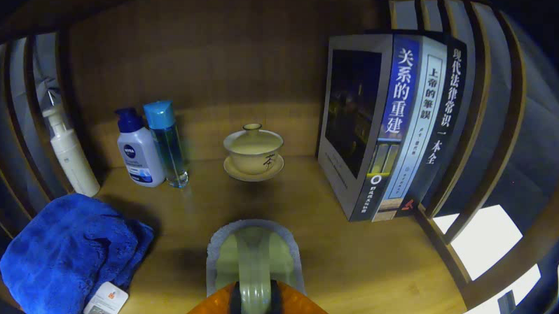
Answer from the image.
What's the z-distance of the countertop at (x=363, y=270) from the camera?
Around 20.5 cm
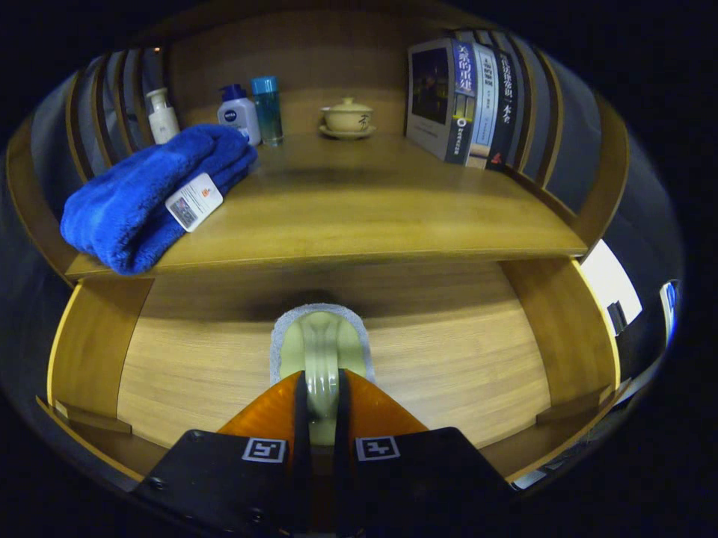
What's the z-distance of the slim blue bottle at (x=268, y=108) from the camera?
Around 27.9 cm
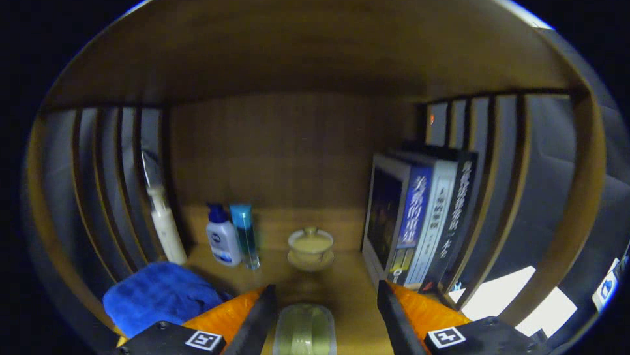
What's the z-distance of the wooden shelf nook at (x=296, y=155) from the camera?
Around 42.3 cm
